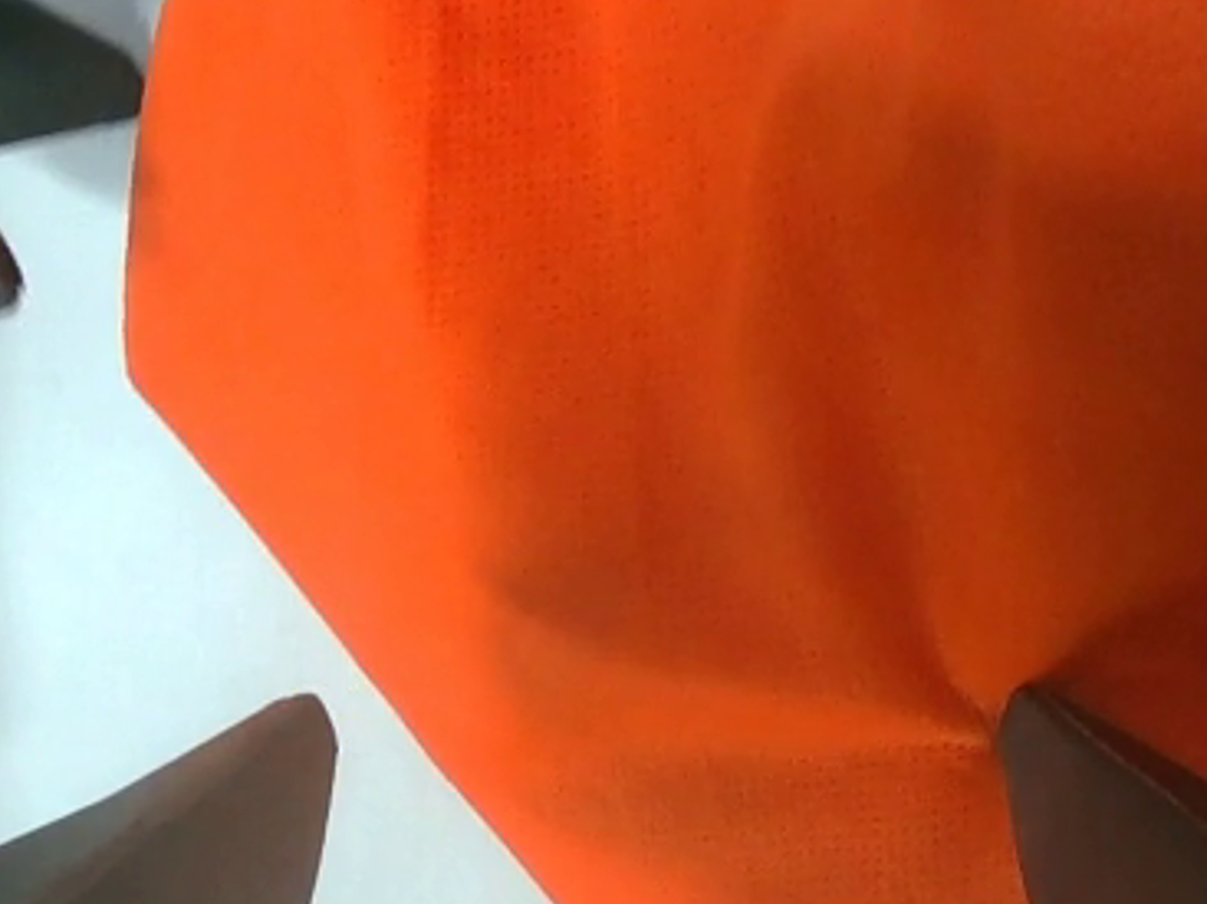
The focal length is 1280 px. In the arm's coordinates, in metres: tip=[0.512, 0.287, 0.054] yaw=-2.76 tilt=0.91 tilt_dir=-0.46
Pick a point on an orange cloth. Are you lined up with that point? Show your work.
Orange cloth: pixel (781, 277)
Going straight down, the gripper lands at: (806, 637)
Offset right in the picture: about -0.005 m
Offset up in the picture: about 0.047 m
Picture right, in the arm's axes = (cos(yaw), sin(yaw)) = (cos(-2.76), sin(-2.76)) = (-0.928, -0.372)
Picture up, in the arm's axes = (-sin(yaw), cos(yaw)) = (0.372, -0.928)
Move = offset right * picture right + offset up * picture up = -0.005 * (-0.928, -0.372) + 0.047 * (0.372, -0.928) = (0.022, -0.042) m
Goal = tip + move = (0.512, 0.287) + (0.022, -0.042) = (0.534, 0.245) m
Length of the move = sqrt(0.022^2 + (-0.042)^2) = 0.047 m
Lined up (within 0.02 m)? 0.047 >= 0.02, so no
